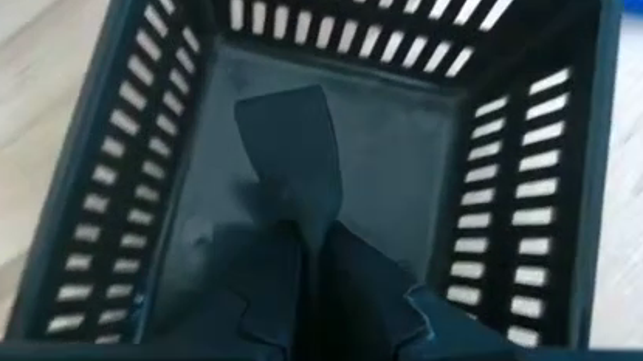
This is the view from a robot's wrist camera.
camera depth of the surface at <14, 130>: 151 mm
closer to camera (the black basket at pixel <144, 120> vs the surface at <350, 182>): The black basket at pixel <144, 120>
lens-to-surface at <581, 79> distance: 121 mm
distant one of the surface at <526, 330>, the surface at <411, 42>: The surface at <411, 42>
the surface at <355, 226> z-depth: 157 mm
